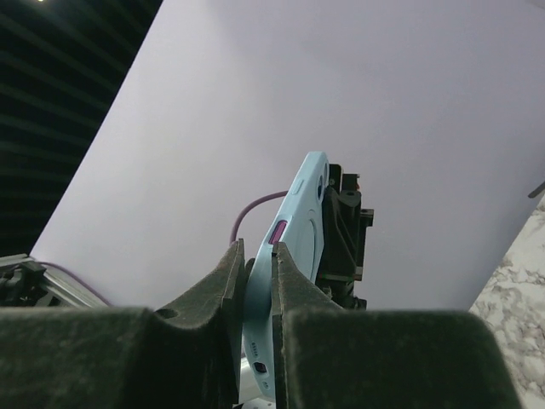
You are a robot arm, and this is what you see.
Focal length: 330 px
Distance from camera: which is greater, point (2, 160) or point (135, 250)? Reply in plain English.
Answer:
Of point (2, 160) and point (135, 250), the more distant from the viewpoint is point (2, 160).
i need the depth for point (76, 154)
Reply in plain English.
Answer:
The camera sees point (76, 154) at a depth of 2.528 metres.
Point (294, 204) nearer to the lens than point (132, 231)?
Answer:
yes
From where the camera stands, is point (437, 261) or point (20, 150) closer? Reply in plain English.
Answer:
Of point (437, 261) and point (20, 150), the shallower in depth is point (437, 261).
Estimate how far point (132, 231) lies from point (135, 250) in the physical scene. Reply in plain English.
Answer:
Between point (135, 250) and point (132, 231), the distance is 0.045 metres.
How far is point (76, 154) from point (294, 204)? Reply in plain English.
Answer:
distance from point (76, 154) to point (294, 204) is roughly 2.835 metres
